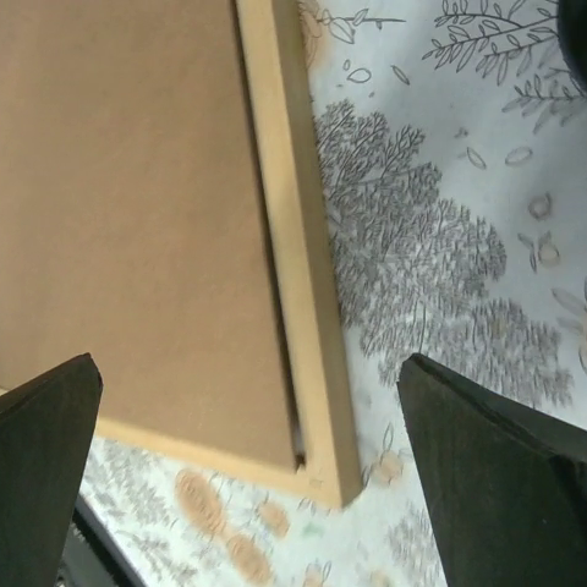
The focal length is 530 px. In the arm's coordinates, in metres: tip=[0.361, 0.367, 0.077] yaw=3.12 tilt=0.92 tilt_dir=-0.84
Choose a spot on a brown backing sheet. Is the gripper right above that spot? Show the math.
Brown backing sheet: pixel (75, 100)
Spot straight below the gripper: (368, 315)
Error right in the picture ≈ -0.165 m
Error up in the picture ≈ 0.086 m
Picture right, in the arm's axes = (cos(yaw), sin(yaw)) = (cos(3.12), sin(3.12)) = (-1.000, 0.022)
Picture up, in the arm's axes = (-sin(yaw), cos(yaw)) = (-0.022, -1.000)
Move = error right × picture right + error up × picture up = -0.165 × (-1.000, 0.022) + 0.086 × (-0.022, -1.000) = (0.163, -0.090) m
Goal = tip + move = (0.361, 0.367) + (0.163, -0.090) = (0.524, 0.277) m
Length of the move = √(0.163² + (-0.090)²) = 0.186 m
Lined up (within 0.02 m)? 0.186 ≥ 0.02, so no
